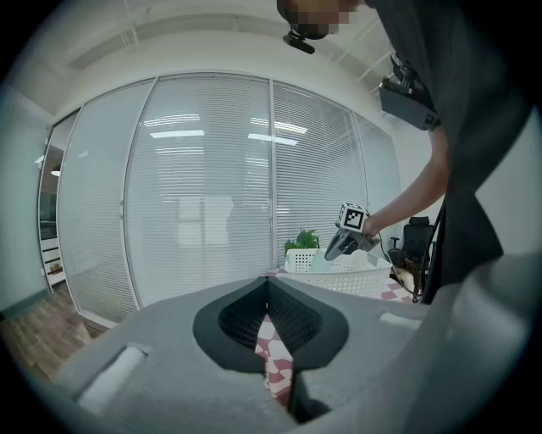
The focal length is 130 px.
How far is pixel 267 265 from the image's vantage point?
91.1 centimetres

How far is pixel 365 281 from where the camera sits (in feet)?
1.03

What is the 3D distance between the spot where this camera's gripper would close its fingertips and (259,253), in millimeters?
822

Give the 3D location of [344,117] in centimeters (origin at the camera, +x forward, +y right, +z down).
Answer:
(118.3, 90.9, -116.6)

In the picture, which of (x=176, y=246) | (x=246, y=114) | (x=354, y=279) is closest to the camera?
(x=354, y=279)

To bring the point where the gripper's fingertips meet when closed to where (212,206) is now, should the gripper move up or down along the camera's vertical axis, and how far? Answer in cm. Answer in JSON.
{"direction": "up", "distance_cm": 10.6}

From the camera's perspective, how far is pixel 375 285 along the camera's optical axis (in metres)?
0.31

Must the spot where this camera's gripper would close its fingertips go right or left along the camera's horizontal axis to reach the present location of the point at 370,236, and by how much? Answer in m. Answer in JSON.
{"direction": "right", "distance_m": 0.316}

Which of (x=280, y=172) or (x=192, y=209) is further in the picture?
(x=280, y=172)

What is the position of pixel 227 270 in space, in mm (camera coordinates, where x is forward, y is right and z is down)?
(825, -285, 393)

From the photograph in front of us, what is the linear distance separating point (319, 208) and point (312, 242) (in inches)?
14.55

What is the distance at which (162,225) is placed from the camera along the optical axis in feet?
2.29

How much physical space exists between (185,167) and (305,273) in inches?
35.94

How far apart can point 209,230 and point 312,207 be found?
2.654 ft

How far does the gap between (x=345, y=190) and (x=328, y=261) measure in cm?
99.4

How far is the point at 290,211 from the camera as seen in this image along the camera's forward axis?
97.2 cm

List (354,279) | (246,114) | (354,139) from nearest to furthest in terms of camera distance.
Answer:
(354,279)
(246,114)
(354,139)

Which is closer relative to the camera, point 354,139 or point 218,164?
point 218,164

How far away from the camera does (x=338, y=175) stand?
111.4cm

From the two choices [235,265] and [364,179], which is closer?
[235,265]

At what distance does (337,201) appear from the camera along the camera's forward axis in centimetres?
110.5

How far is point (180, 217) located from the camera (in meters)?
0.74

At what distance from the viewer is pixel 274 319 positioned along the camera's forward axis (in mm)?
90

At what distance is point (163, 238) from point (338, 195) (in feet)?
4.77

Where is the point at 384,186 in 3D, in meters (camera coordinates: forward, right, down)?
(1.334, 1.531, -0.376)

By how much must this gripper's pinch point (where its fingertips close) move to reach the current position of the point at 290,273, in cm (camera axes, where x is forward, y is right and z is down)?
(24.8, 5.6, 12.2)

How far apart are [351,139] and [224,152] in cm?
137.0
